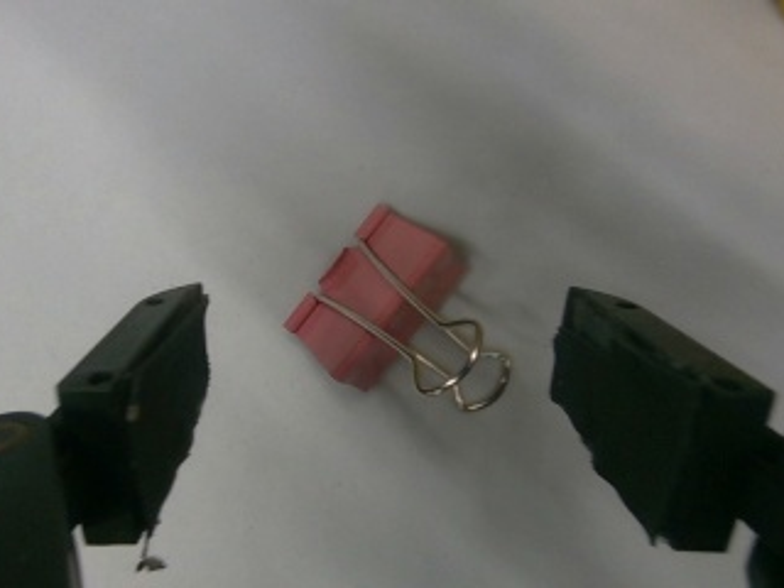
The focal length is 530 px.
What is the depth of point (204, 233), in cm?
15.2
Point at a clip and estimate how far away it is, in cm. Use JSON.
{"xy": [390, 278], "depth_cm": 13.7}
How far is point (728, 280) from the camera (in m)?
0.14
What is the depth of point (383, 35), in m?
0.15
